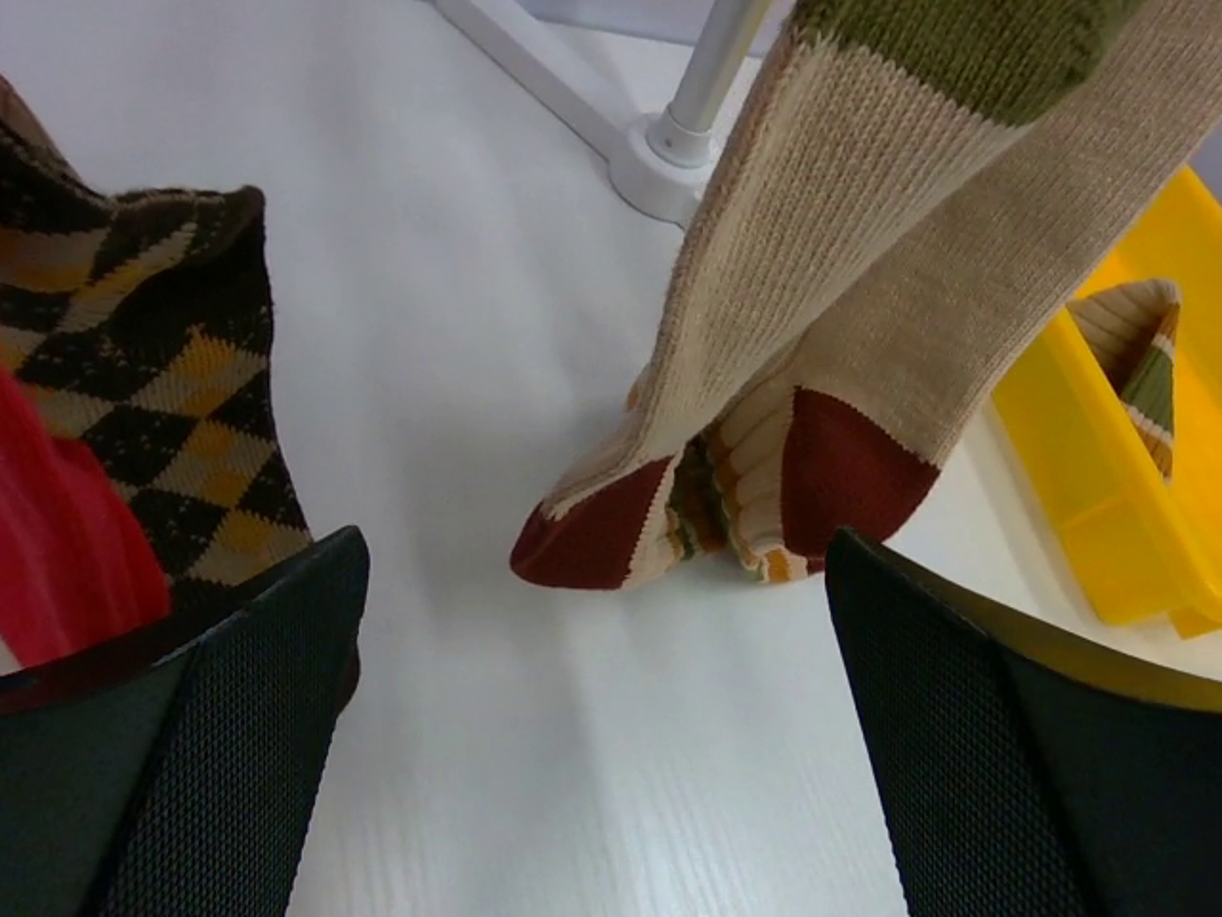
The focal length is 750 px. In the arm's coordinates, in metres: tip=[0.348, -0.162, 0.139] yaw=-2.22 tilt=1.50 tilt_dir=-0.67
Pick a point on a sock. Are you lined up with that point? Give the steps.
Sock: at (884, 100)
Spot straight below the gripper: (486, 723)
Gap right in the image ≈ 0.010 m
Gap up in the image ≈ 0.019 m
Image right, in the arm's axes = (cos(yaw), sin(yaw)) = (cos(-2.22), sin(-2.22)) = (-0.605, -0.797)
Image up, in the arm's axes = (-sin(yaw), cos(yaw)) = (0.797, -0.605)
Move = gap right × image right + gap up × image up = 0.010 × (-0.605, -0.797) + 0.019 × (0.797, -0.605) = (0.009, -0.019) m
Target = tip + move = (0.348, -0.162) + (0.009, -0.019) = (0.357, -0.181) m
Length of the move = √(0.009² + (-0.019)²) = 0.021 m
Lined up (within 0.02 m)? 0.021 ≥ 0.02, so no
